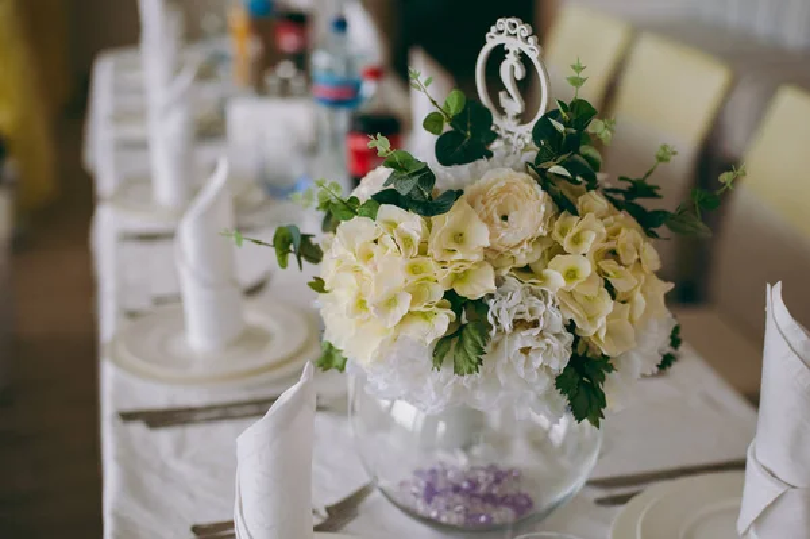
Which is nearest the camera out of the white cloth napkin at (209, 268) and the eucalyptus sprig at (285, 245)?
eucalyptus sprig

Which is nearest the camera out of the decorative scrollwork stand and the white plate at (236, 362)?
decorative scrollwork stand

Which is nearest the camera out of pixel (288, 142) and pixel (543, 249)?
pixel (543, 249)

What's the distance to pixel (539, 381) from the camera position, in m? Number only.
1.52

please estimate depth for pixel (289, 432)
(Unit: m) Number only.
1.48

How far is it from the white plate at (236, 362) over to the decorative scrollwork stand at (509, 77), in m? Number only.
0.53

